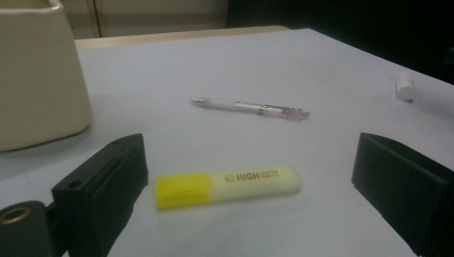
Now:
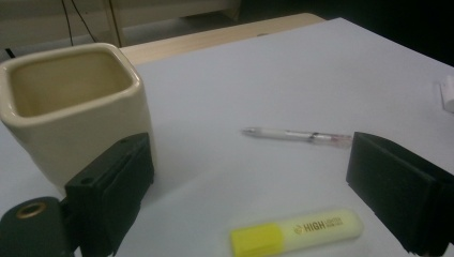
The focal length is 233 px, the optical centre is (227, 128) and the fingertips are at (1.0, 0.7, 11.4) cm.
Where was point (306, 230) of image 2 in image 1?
[238, 179]
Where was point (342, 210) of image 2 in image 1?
[281, 165]
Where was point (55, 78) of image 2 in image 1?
out of view
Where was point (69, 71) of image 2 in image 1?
out of view
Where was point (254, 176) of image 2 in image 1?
[195, 137]
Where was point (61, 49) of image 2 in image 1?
out of view
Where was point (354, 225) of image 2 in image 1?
[292, 178]
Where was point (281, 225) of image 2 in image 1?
[211, 173]
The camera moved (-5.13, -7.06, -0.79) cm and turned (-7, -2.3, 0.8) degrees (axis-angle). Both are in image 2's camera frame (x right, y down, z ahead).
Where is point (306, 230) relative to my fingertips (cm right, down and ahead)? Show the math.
In image 1: (238, 179)
Lens distortion: small
Without the rotation = (238, 179) rotated by (7, 2.3, -0.8) degrees = (248, 150)
Disparity in y = 150 − 230 = -80 px
Pixels from centre = 150 − 128 = 22 px
Depth = (focal length × move down − pixels from centre × move ahead) / disparity = (233 × (-7.06) − 22 × (-0.79)) / (-80) = (-1644.98 − (-17.38)) / (-80) = -1627.6 / (-80) = 20.3 cm
Right of the camera = (x − centre x) × depth / focal length = (306 − 227) × 20.3 / 233 = 6.9 cm
Down from the camera = (y − centre y) × depth / focal length = (230 − 128) × 20.3 / 233 = 8.9 cm
From the fingertips = (right, down, depth) − fingertips = (6.9, 8.9, 20.3) − (1.0, 0.7, 11.4) = (5.9, 8.2, 8.9) cm
Between the fingers? no
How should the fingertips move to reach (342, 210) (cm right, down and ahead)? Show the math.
In image 1: (281, 165)
Lens distortion: small
Without the rotation = (281, 165) rotated by (7, 2.3, -0.8) degrees = (291, 136)
Disparity in y = 136 − 210 = -74 px
Pixels from centre = 136 − 128 = 8 px
Depth = (focal length × move down − pixels from centre × move ahead) / disparity = (233 × (-7.06) − 8 × (-0.79)) / (-74) = (-1644.98 − (-6.32)) / (-74) = -1638.66 / (-74) = 22.1 cm
Right of the camera = (x − centre x) × depth / focal length = (342 − 227) × 22.1 / 233 = 10.9 cm
Down from the camera = (y − centre y) × depth / focal length = (210 − 128) × 22.1 / 233 = 7.8 cm
From the fingertips = (right, down, depth) − fingertips = (10.9, 7.8, 22.1) − (1.0, 0.7, 11.4) = (9.9, 7.1, 10.7) cm
Between the fingers? no
